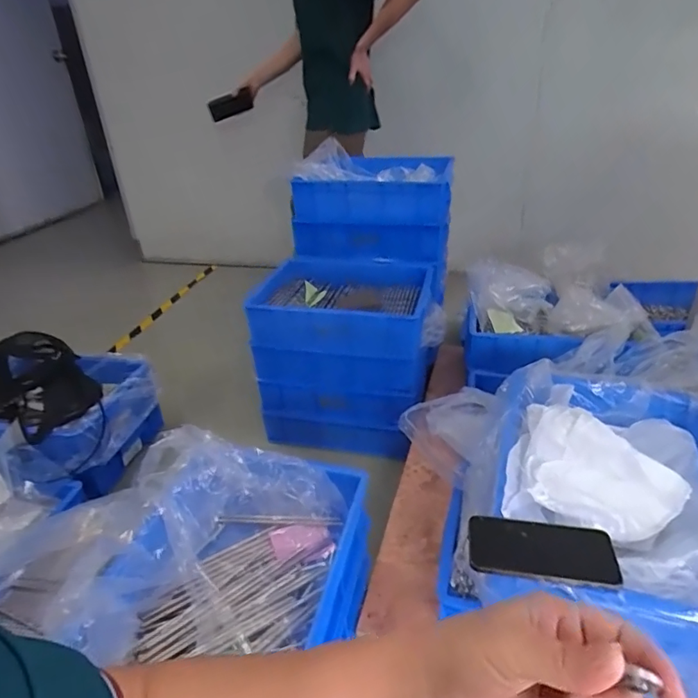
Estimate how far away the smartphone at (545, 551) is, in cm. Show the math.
Edge pixels: (468, 542), (617, 559)
Real span parallel to the image plane ≈ 17.6 cm
Span in pixels = √((617 − 468)² + (559 − 542)²) = 150 px
Focal length ≈ 490 px
Depth = focal length × real span / span in pixels = 490 × 17.6 / 150 = 57.5 cm
